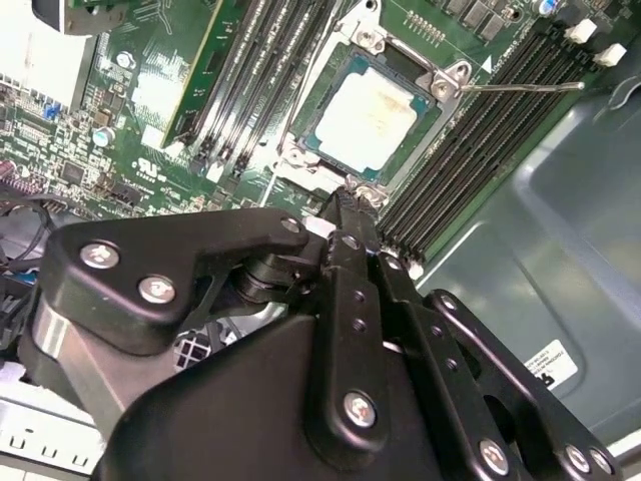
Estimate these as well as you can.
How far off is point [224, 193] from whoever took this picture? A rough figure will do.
0.24 m.

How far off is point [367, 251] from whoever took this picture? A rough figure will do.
0.13 m.

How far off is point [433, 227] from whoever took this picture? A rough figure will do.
0.25 m.

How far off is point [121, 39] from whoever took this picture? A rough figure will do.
0.19 m.

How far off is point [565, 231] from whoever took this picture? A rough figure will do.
0.18 m.

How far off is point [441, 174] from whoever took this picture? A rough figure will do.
0.23 m.

